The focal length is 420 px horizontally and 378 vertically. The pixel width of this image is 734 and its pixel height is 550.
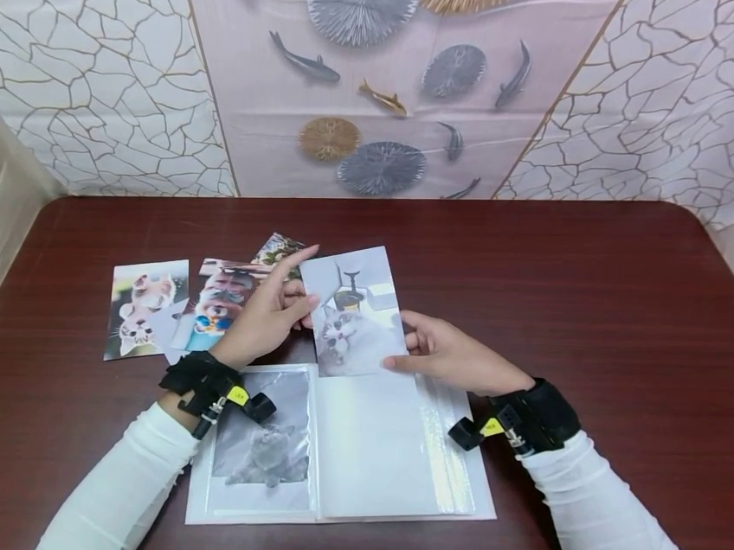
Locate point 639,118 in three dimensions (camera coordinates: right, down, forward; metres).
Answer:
(0.305, -0.198, 0.527)

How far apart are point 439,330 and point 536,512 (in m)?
0.226

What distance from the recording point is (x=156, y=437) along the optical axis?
1.199 ft

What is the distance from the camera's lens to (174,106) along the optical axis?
46.9 centimetres

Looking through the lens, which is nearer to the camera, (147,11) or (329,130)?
(147,11)

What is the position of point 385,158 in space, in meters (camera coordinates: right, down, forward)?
(0.024, -0.175, 0.575)

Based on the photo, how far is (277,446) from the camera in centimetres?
43.5

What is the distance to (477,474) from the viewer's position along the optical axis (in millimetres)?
453

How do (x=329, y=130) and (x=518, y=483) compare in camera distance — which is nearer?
(x=518, y=483)

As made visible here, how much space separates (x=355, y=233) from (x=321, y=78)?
0.250 meters

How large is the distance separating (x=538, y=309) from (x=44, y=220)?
28.69 inches

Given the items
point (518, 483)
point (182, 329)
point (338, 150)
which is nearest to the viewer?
point (518, 483)

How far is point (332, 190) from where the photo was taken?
25.01 inches

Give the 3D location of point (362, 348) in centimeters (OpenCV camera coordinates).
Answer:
(-0.6, 9.0, 46.8)

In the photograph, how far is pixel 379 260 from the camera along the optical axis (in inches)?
18.33

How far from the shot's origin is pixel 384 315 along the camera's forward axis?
0.470 m

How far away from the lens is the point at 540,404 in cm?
39.4

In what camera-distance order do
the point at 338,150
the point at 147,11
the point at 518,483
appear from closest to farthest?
the point at 147,11, the point at 518,483, the point at 338,150

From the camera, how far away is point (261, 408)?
414 mm

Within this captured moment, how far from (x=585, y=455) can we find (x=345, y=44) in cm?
47.2

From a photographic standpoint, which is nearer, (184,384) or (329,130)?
(184,384)

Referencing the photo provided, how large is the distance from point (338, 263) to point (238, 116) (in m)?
0.240

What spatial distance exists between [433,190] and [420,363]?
0.327 meters
